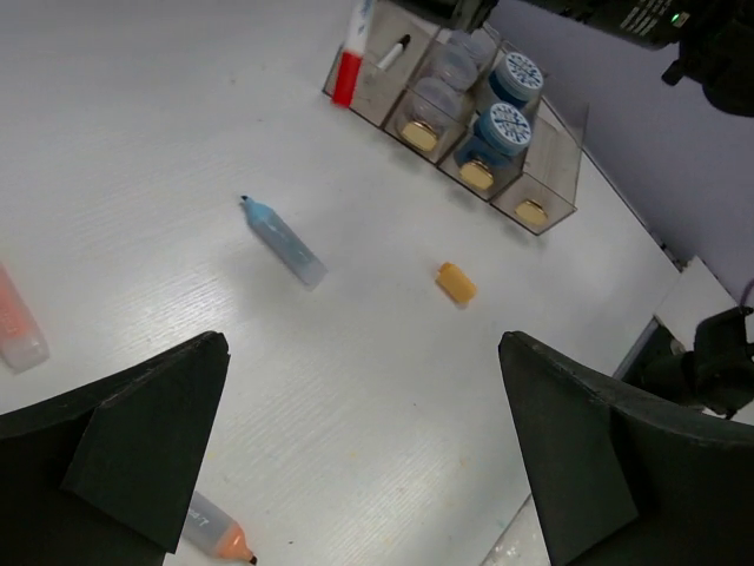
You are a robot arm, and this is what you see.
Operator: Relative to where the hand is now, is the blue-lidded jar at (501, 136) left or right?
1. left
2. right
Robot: 2
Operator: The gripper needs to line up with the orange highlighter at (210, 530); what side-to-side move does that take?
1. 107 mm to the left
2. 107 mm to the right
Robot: 1
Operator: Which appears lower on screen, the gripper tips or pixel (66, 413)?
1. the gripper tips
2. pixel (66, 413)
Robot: 2
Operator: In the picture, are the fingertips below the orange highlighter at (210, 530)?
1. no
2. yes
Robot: 1
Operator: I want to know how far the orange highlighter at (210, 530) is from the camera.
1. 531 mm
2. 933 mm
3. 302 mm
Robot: 3
